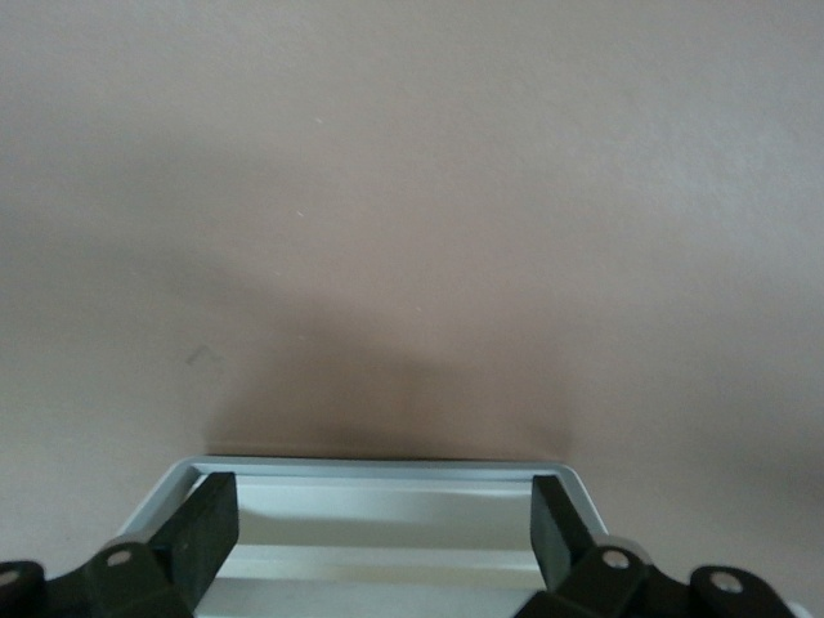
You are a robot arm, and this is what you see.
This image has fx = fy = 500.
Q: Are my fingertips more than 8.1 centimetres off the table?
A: Yes.
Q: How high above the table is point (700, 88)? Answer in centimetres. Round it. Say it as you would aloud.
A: Zero centimetres.
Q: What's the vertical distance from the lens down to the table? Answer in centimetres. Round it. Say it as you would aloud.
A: Thirty-one centimetres.
